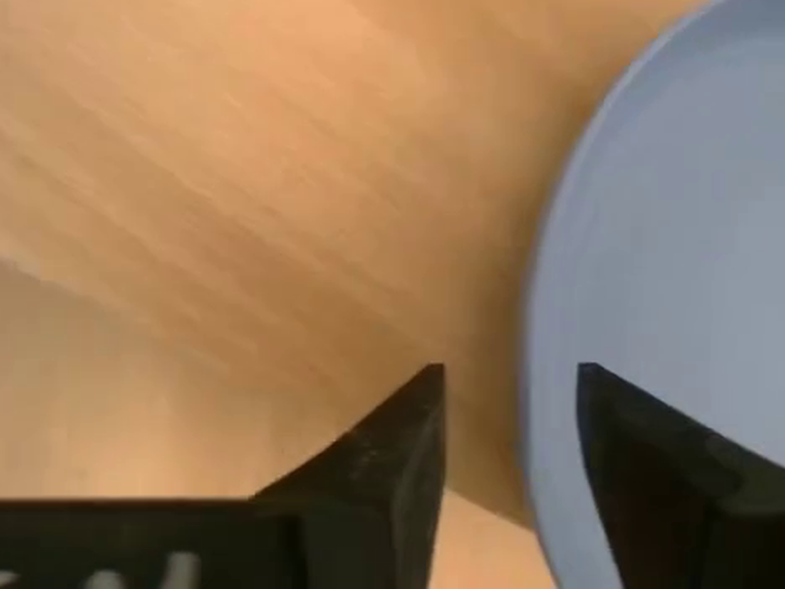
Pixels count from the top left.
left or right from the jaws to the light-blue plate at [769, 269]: right
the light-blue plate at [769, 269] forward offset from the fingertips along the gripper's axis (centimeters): 7.0
